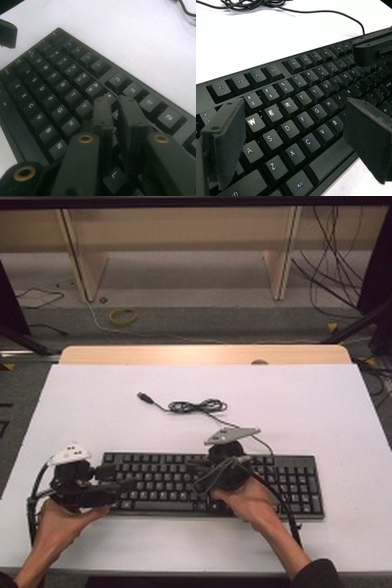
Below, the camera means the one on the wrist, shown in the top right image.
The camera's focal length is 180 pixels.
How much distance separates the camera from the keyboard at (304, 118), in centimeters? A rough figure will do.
approx. 16 centimeters
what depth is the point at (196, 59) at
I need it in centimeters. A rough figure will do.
approx. 18 centimeters
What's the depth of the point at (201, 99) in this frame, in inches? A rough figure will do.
approx. 5 inches
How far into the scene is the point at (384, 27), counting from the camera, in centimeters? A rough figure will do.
approx. 41 centimeters
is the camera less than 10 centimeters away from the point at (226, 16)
no
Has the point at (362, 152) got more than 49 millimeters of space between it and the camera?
yes
